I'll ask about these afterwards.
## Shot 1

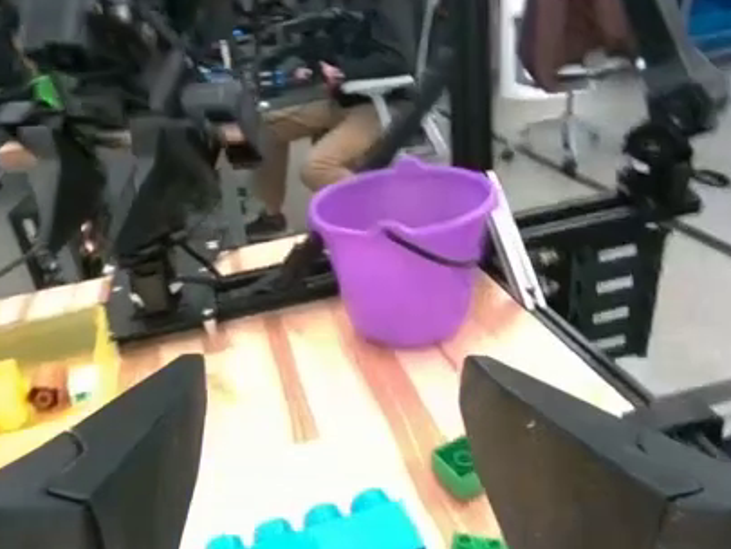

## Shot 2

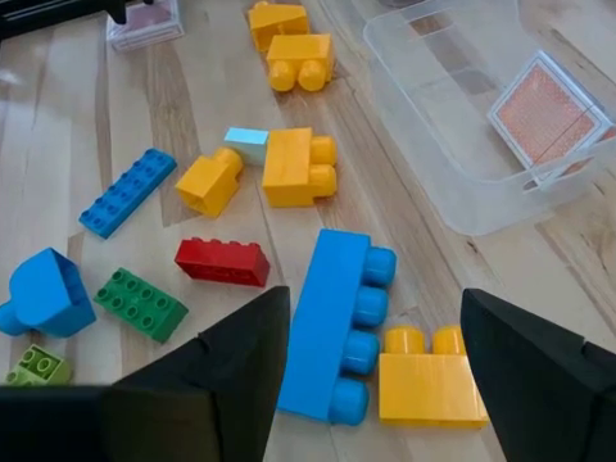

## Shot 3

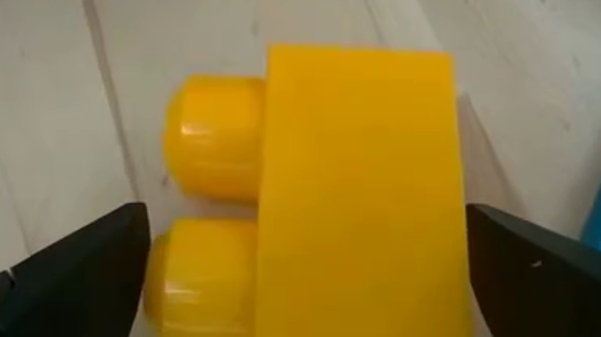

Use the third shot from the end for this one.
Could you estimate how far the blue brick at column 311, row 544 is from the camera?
336 millimeters
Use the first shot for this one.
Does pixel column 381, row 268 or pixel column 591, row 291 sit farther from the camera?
pixel column 591, row 291
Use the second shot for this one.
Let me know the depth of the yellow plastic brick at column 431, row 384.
242 millimeters
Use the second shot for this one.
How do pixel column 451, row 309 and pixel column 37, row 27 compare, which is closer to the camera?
pixel column 451, row 309
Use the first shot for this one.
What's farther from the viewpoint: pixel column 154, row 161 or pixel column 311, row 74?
pixel column 311, row 74
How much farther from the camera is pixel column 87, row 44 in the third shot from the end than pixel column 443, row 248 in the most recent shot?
199 millimeters
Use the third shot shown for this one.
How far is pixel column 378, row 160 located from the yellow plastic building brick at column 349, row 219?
13 millimeters
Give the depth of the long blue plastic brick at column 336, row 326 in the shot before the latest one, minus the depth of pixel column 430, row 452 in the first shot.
-164 millimeters
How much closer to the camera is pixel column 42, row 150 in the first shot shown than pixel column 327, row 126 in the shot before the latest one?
69 millimeters
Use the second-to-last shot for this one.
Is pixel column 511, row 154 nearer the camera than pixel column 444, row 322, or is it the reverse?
pixel column 444, row 322
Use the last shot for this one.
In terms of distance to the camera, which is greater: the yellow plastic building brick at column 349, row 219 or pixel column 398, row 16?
pixel column 398, row 16
